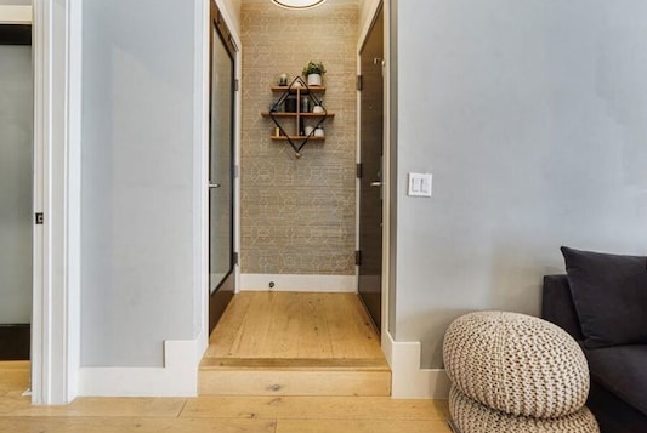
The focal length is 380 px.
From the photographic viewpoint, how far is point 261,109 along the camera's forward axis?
10.6 feet

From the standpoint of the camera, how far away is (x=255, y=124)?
3245 mm

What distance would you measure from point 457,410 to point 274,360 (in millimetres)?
896

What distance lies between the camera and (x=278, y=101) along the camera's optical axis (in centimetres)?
321

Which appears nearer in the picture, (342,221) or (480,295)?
(480,295)

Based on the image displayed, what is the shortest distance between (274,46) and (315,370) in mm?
2635

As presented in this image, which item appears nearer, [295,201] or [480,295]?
[480,295]

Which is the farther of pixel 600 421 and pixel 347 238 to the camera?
pixel 347 238

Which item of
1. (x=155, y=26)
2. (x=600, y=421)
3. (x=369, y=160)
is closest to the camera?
(x=600, y=421)

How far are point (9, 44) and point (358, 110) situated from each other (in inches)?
93.8

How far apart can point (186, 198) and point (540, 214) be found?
5.86ft

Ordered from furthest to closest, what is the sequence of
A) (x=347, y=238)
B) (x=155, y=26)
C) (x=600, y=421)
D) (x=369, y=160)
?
1. (x=347, y=238)
2. (x=369, y=160)
3. (x=155, y=26)
4. (x=600, y=421)

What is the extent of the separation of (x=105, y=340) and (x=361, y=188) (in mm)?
2072

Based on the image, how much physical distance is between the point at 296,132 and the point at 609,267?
236 centimetres

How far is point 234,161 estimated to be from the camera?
311 centimetres

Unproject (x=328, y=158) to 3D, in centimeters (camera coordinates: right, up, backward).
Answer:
(4, 51, -326)

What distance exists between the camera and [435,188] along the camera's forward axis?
6.16ft

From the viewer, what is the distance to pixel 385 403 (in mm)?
1849

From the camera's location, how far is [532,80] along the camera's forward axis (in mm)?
1896

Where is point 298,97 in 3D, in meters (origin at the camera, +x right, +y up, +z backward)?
(-0.22, 1.00, -3.15)

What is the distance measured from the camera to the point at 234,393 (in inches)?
74.1

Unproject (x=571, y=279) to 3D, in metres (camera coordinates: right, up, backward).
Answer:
(1.12, -0.28, -1.72)

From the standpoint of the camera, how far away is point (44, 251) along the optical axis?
1.76 meters
